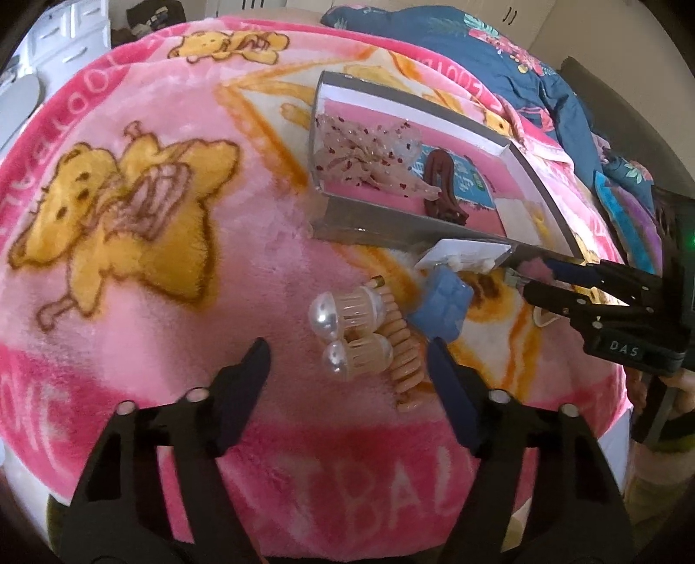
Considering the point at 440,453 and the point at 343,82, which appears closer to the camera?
the point at 440,453

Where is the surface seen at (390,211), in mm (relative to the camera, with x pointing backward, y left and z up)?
(-145, -24, 36)

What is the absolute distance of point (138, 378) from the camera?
9.6 centimetres

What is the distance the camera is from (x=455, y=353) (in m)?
0.158

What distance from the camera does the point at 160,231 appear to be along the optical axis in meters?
0.131

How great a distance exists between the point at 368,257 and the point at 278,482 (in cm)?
14.0

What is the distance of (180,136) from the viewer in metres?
0.181

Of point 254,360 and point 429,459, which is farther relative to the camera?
point 429,459

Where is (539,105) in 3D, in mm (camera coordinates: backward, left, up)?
(-472, -526, 469)

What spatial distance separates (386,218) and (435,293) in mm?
51

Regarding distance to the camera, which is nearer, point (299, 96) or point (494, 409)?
point (494, 409)

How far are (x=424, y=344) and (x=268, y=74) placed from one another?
1.201ft

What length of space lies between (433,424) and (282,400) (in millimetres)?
84

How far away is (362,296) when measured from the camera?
0.127 m

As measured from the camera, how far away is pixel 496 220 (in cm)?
24.3

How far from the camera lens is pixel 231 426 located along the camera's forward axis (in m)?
0.068

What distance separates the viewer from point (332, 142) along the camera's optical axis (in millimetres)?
169

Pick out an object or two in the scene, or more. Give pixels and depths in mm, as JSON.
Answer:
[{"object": "blue cube", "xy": [443, 304], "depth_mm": 145}, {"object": "orange spiral coil", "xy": [401, 347], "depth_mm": 133}]
